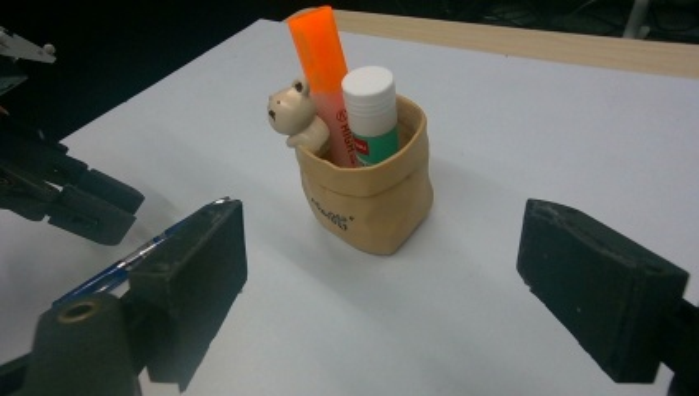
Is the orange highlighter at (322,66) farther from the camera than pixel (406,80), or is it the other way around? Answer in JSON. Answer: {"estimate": "pixel (406,80)"}
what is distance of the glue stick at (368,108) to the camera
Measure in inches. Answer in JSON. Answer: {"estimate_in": 6.7}
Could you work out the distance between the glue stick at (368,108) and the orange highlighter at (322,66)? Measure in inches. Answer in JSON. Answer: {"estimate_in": 1.6}
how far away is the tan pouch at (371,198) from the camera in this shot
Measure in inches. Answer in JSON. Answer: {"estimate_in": 7.4}
